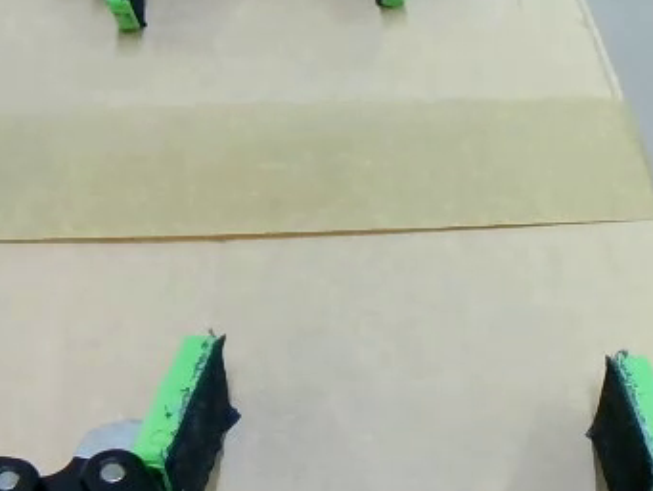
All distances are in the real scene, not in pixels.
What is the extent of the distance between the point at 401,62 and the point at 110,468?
0.153 m

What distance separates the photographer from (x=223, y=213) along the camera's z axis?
0.180 m

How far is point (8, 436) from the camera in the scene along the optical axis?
146mm

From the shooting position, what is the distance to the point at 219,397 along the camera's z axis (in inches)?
5.57

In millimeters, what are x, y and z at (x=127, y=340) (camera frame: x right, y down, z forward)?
(-47, 23, 160)

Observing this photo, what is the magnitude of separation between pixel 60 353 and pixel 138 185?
0.052 metres

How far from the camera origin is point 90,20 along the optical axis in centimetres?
22.7

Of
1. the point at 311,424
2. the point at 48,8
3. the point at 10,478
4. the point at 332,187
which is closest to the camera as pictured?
the point at 10,478

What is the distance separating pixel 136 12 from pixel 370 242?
0.114 metres

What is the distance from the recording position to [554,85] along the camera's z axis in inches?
7.99

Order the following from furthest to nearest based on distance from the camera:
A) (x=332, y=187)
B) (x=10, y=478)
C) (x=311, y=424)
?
(x=332, y=187)
(x=311, y=424)
(x=10, y=478)

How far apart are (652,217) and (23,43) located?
0.211m

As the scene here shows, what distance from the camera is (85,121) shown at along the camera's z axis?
20.0 centimetres

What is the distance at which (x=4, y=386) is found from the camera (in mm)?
153

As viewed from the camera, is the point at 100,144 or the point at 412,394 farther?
the point at 100,144

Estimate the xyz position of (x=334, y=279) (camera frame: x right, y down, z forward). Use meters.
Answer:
(0.002, 0.008, 0.168)

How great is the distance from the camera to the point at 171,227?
178mm

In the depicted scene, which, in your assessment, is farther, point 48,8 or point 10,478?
point 48,8

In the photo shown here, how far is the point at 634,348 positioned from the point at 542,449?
3.5 centimetres

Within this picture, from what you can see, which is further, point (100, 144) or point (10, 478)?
point (100, 144)

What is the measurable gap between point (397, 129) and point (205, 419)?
0.334 feet

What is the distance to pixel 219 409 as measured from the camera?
0.458 ft

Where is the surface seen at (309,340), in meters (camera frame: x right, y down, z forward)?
(-0.004, 0.022, 0.160)
